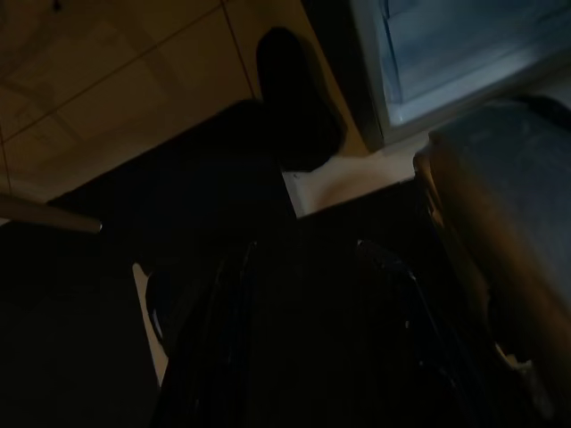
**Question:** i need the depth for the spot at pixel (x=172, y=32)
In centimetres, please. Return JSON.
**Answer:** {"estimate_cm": 68.3}

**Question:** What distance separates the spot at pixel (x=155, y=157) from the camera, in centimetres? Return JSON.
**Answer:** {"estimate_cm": 67.6}

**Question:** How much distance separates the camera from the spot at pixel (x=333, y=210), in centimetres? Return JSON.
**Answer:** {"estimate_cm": 54.5}

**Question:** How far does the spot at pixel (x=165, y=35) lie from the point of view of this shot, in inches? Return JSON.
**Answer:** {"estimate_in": 27.2}

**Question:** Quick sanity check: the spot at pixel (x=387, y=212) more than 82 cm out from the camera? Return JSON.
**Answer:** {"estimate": false}

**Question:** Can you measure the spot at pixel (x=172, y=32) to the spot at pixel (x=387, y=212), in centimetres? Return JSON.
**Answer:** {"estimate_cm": 52.5}

